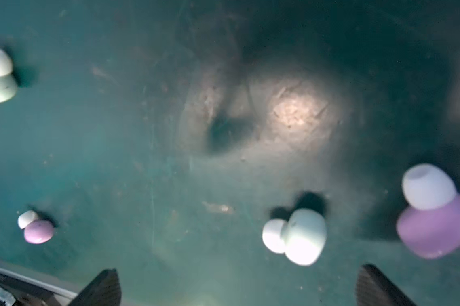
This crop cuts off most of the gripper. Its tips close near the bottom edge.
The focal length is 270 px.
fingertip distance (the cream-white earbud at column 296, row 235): 29 millimeters.
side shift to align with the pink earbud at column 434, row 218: 58 millimeters to the right.
